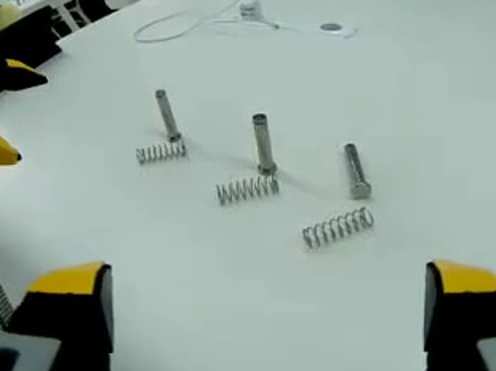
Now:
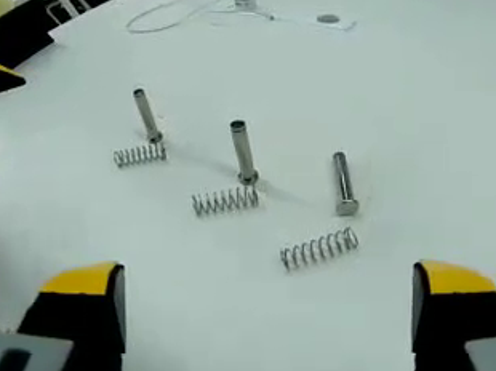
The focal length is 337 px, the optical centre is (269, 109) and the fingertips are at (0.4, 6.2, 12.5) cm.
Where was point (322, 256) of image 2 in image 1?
[341, 234]
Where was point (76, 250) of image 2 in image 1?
[100, 244]
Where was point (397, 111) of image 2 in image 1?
[400, 107]
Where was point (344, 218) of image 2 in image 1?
[359, 200]
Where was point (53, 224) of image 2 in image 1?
[77, 219]
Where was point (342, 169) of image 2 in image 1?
[354, 158]
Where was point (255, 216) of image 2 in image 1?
[274, 203]
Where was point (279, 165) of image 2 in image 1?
[294, 157]
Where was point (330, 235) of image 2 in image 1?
[347, 214]
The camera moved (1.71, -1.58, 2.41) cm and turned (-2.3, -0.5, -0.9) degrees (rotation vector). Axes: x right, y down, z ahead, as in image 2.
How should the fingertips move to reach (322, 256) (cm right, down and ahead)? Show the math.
Match in image 1: (341, 234)
Lens distortion: too large to triangulate
Depth by eye ~ 20.9 cm
Right of the camera ~ 3.5 cm
Down from the camera ~ 9.9 cm
Offset = (right, down, depth) - fingertips = (3.5, 9.9, 20.9) - (0.4, 6.2, 12.5) = (3.1, 3.7, 8.4) cm
If I closed now, would that point be between the fingertips? no
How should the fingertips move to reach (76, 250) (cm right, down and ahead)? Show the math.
Match in image 1: (100, 244)
Lens distortion: too large to triangulate
Depth by eye ~ 22.3 cm
Right of the camera ~ -15.7 cm
Down from the camera ~ 11.4 cm
Offset = (right, down, depth) - fingertips = (-15.7, 11.4, 22.3) - (0.4, 6.2, 12.5) = (-16.1, 5.2, 9.8) cm
If I closed now, would that point be between the fingertips? no
